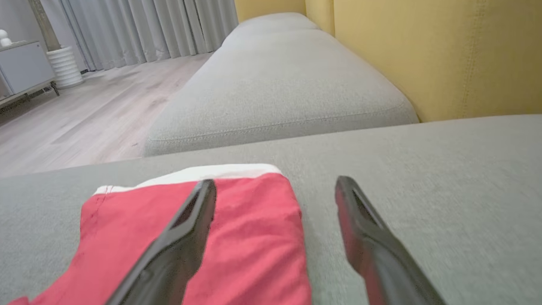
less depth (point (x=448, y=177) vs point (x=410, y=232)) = point (x=410, y=232)
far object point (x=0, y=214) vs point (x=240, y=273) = point (x=0, y=214)
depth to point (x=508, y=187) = 24.9 centimeters
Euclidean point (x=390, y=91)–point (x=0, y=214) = 64.7 centimeters
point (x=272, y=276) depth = 17.3 centimeters
